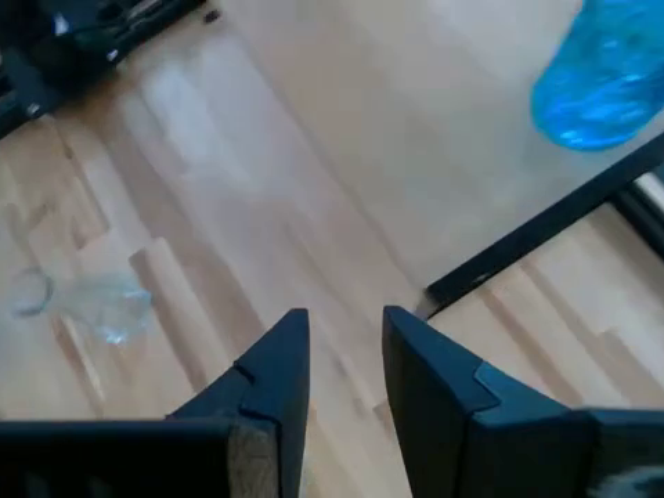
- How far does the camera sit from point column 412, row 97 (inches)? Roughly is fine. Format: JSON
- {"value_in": 12}
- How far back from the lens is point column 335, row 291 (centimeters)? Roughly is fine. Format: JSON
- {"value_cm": 42}
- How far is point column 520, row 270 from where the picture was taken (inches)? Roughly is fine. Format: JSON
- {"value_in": 16}
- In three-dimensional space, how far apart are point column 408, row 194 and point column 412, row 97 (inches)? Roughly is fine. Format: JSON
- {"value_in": 3}
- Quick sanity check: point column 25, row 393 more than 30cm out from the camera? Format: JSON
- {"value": true}
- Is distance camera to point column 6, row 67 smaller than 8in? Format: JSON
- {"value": false}
